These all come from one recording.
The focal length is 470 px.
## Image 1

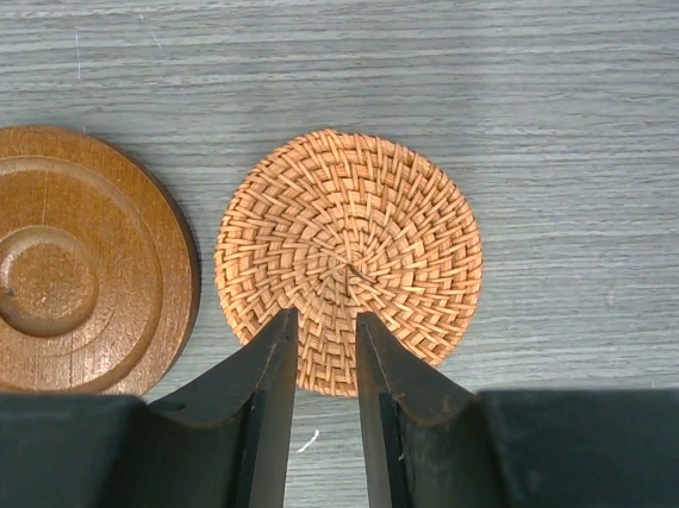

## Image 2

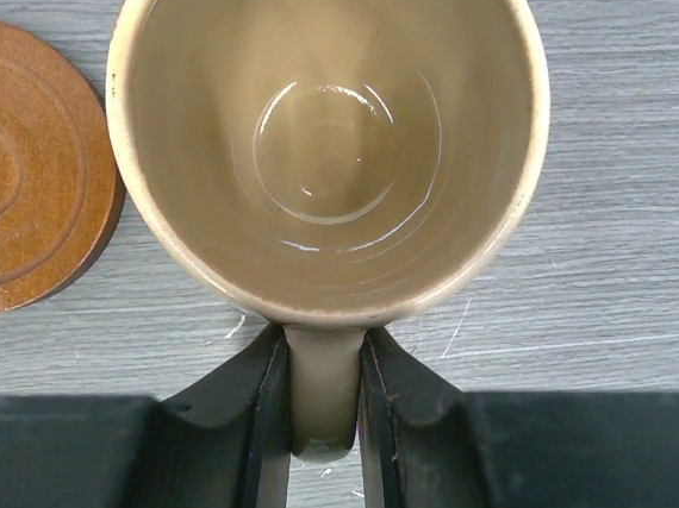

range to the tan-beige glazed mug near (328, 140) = 7 inches.
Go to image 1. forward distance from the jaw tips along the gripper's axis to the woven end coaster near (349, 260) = 1 inch.
